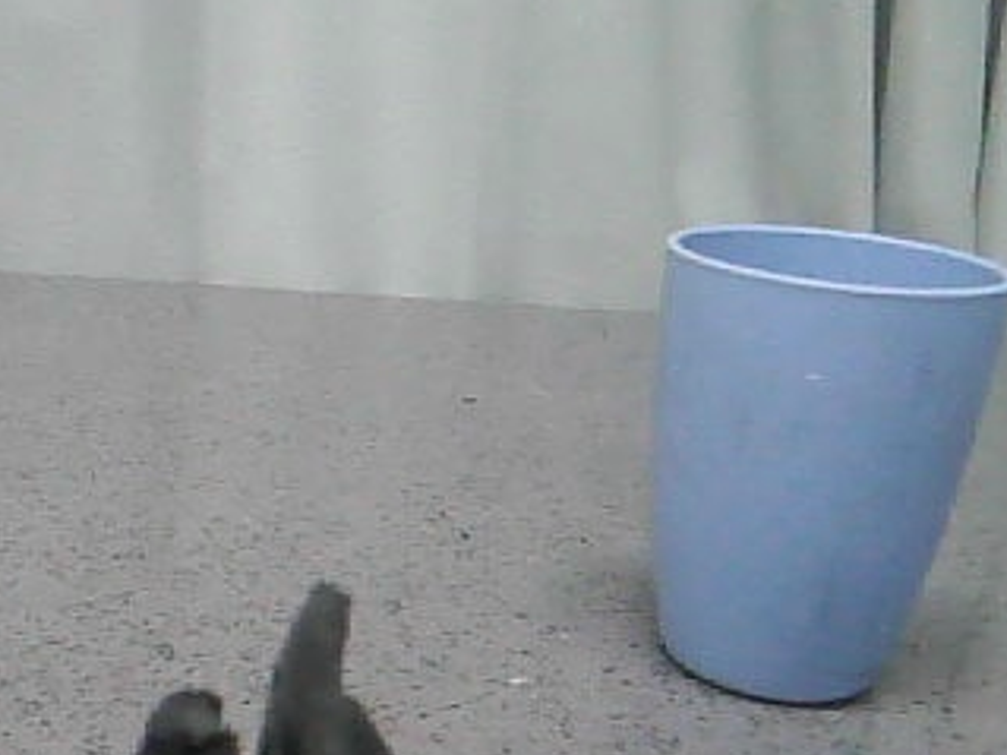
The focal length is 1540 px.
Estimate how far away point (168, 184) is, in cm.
77.7
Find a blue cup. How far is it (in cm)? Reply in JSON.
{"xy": [819, 462], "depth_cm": 34.8}
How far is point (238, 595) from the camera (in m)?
0.42
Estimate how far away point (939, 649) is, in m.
0.42
